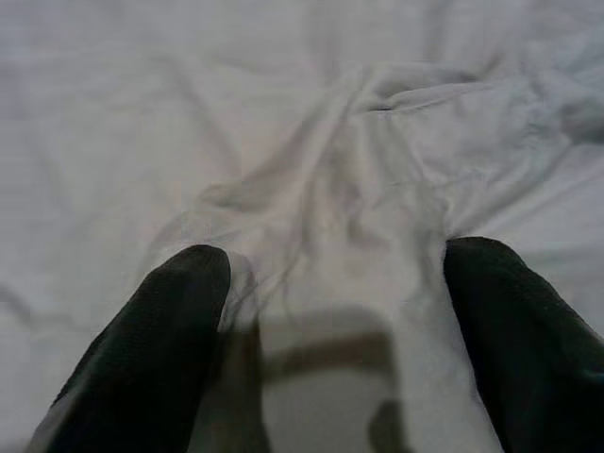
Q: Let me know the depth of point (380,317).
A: approximately 7.8 cm
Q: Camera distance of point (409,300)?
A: approximately 7.9 cm
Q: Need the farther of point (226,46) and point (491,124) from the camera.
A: point (226,46)
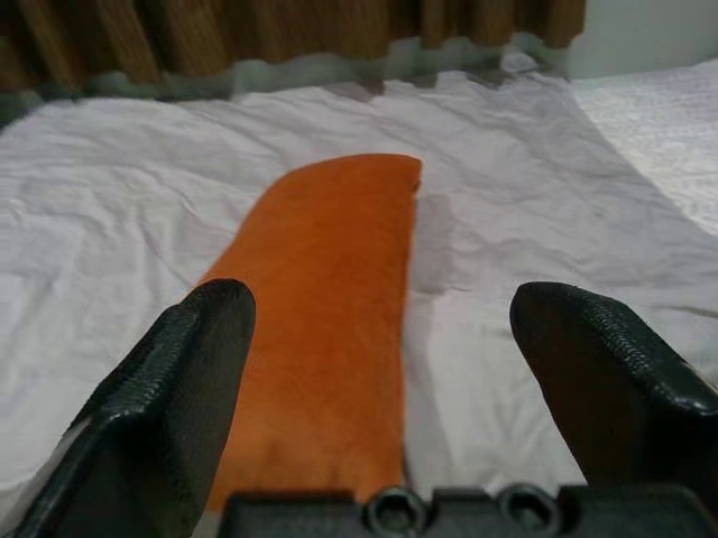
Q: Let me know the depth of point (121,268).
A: approximately 60.6 cm
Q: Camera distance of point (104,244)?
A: approximately 65.4 cm
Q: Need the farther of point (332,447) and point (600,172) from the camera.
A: point (600,172)
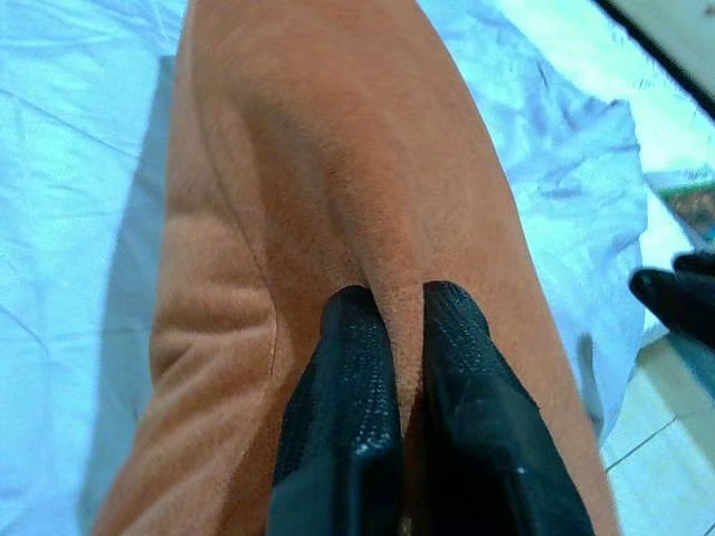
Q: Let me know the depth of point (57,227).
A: approximately 23.8 cm
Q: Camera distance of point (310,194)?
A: approximately 10.7 cm
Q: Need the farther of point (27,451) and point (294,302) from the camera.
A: point (27,451)
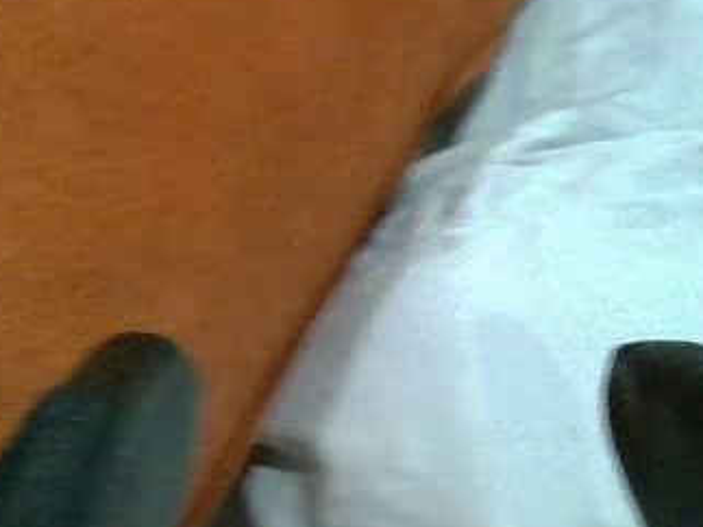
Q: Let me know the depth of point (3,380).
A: approximately 15.1 cm
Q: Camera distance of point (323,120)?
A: approximately 21.1 cm
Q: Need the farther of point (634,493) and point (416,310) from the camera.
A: point (416,310)
